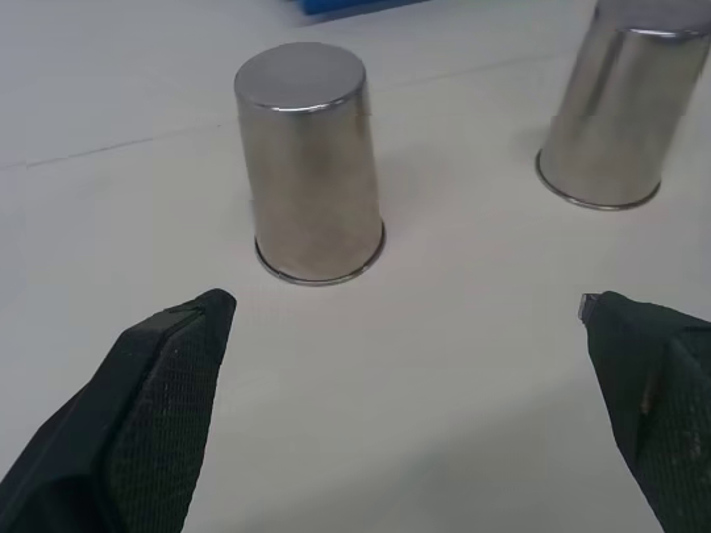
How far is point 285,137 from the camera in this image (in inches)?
6.83

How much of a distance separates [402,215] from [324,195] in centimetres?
6.3

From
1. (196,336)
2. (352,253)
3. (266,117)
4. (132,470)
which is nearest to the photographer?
(132,470)

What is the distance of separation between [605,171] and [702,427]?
0.18m

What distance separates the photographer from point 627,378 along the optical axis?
83 millimetres

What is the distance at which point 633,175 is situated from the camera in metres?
0.22

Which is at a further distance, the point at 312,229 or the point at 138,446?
the point at 312,229

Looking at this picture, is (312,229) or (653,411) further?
(312,229)

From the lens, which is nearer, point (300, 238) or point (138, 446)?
point (138, 446)

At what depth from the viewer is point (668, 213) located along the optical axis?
234 millimetres

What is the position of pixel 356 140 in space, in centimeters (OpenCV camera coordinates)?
(0.0, -4.4, 18.1)

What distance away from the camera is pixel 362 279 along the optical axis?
8.67 inches

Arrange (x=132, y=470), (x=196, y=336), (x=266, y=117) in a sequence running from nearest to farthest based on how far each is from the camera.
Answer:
(x=132, y=470) → (x=196, y=336) → (x=266, y=117)

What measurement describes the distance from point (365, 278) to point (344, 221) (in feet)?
0.11

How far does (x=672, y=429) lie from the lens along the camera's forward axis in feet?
0.24

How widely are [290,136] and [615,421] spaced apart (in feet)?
0.42

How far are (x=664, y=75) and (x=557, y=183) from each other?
6.6 centimetres

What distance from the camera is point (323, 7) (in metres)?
0.38

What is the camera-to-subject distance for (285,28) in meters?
0.37

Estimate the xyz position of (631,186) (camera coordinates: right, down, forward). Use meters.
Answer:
(0.123, -0.036, 0.228)

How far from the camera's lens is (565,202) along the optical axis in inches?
9.56

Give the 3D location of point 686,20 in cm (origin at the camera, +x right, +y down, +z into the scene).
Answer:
(12.4, -9.3, 19.0)

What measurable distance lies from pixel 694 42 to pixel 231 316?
0.19m
